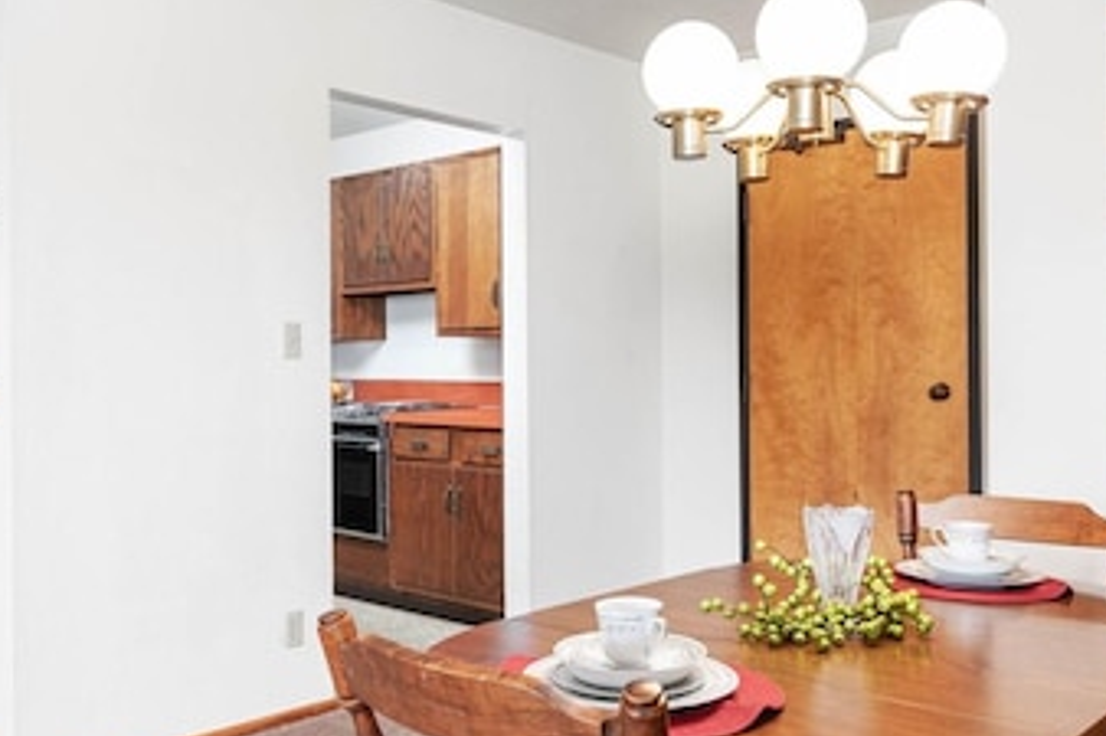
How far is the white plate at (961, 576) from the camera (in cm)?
191.0
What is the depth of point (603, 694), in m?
1.290
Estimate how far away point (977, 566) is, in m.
1.930
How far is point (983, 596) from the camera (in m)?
1.880
